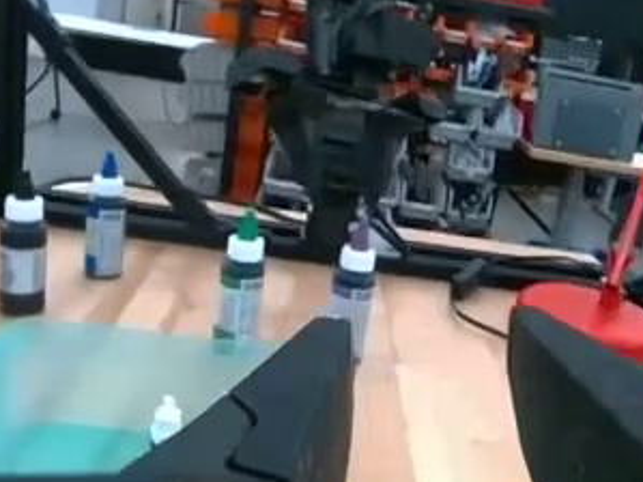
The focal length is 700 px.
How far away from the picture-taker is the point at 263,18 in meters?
2.509

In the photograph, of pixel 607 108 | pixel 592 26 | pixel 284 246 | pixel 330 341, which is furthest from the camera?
pixel 592 26

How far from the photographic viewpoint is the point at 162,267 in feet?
2.284

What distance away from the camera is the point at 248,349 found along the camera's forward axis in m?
0.443

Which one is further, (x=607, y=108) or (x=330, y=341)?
(x=607, y=108)

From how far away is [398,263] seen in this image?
76.5 centimetres

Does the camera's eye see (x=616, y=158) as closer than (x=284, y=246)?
No

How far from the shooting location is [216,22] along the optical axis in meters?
2.643

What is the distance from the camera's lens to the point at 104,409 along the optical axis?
0.447 m

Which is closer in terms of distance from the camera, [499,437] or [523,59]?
[499,437]

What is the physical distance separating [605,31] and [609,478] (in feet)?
12.731

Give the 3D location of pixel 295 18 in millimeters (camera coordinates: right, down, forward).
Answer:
(-88, -788, 2433)

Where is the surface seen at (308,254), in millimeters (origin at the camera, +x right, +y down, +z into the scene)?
(-13, 15, 767)

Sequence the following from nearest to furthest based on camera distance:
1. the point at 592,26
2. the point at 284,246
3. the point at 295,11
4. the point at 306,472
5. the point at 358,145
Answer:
the point at 306,472 < the point at 358,145 < the point at 284,246 < the point at 295,11 < the point at 592,26

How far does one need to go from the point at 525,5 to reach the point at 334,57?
1810 millimetres

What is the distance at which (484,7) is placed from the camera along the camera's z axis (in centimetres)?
210.3

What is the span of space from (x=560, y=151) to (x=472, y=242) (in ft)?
4.904

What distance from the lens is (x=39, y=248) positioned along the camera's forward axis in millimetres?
548

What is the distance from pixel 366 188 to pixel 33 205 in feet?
0.851

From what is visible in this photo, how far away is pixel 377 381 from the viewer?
0.549 m

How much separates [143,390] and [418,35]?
31.5cm

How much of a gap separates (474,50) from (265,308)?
1730mm

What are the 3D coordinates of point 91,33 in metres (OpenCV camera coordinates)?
(-1.221, -1.109, 3.728)
